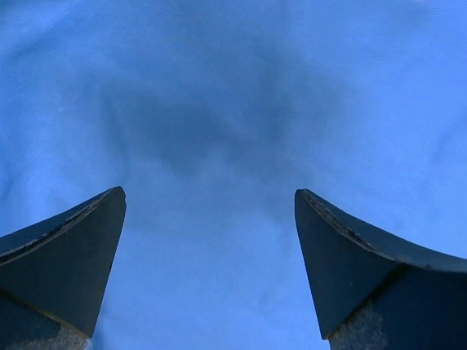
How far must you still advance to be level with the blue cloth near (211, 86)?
6.0 centimeters
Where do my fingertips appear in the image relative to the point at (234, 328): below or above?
above
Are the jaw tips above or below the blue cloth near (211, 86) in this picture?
below
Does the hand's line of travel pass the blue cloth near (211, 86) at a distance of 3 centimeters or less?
yes
